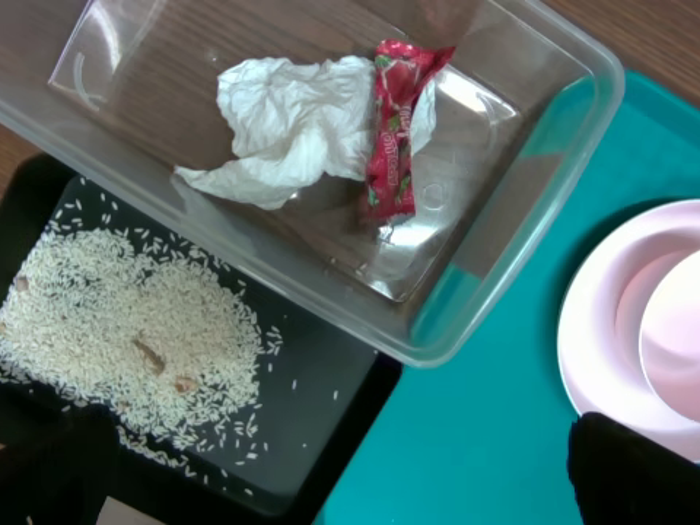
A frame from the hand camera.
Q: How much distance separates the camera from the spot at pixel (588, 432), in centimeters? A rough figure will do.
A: 9 centimeters
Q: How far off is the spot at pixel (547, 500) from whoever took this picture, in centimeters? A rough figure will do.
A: 36 centimeters
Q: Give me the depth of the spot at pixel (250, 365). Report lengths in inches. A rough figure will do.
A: 13 inches
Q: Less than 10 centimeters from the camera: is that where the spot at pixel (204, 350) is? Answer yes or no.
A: no
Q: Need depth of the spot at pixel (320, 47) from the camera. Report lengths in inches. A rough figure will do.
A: 12 inches
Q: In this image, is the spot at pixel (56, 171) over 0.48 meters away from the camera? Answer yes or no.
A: no
